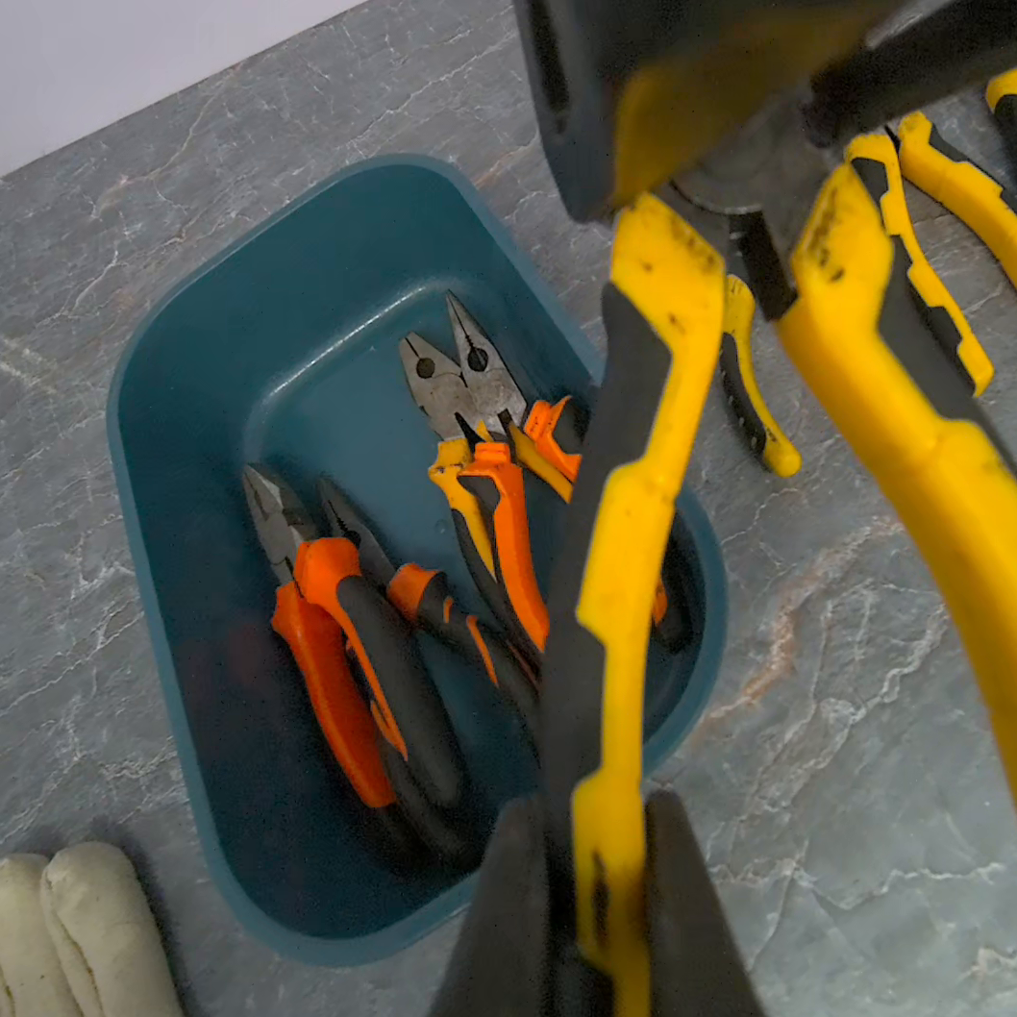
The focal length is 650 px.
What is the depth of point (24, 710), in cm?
29.1
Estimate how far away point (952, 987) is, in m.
0.18
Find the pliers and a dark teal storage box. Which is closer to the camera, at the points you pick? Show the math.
Pliers: at (388, 734), depth ≈ 22.0 cm
Dark teal storage box: at (260, 359), depth ≈ 29.9 cm
Compare the depths: 22.0 < 29.9
Closer to the camera: pliers
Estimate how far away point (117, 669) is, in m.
0.29
